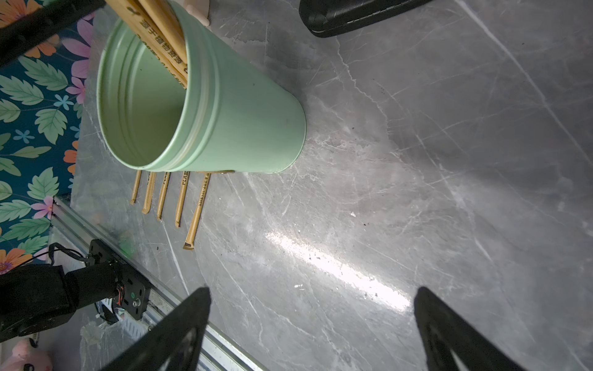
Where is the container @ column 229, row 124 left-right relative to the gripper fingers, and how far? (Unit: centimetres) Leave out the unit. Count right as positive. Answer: -5.3
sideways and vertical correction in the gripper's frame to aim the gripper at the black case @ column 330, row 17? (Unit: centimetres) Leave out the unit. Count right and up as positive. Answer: 2.4, 13.3
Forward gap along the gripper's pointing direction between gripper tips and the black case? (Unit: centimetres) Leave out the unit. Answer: 19.9
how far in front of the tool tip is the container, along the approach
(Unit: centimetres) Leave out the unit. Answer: 8.2
